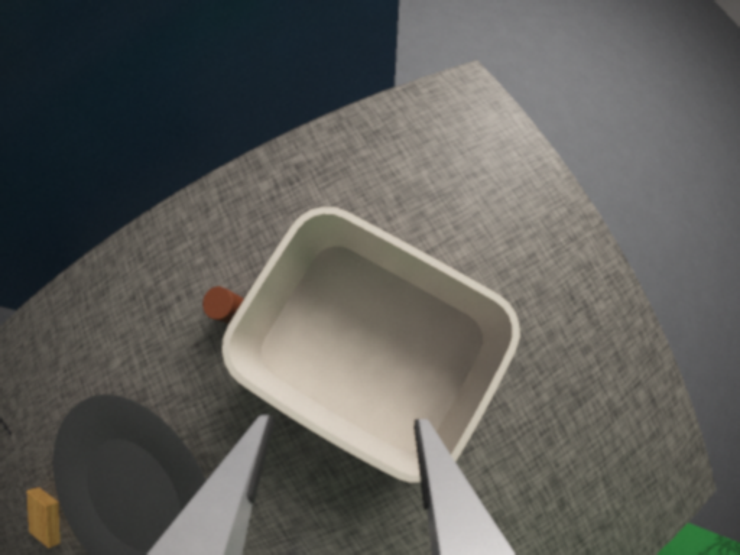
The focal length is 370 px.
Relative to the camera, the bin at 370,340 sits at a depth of 33 centimeters.
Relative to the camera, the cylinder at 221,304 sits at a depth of 30 centimeters.
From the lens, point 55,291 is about 35 centimeters away.
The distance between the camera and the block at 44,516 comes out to 26 centimeters.
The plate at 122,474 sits 30 centimeters from the camera.
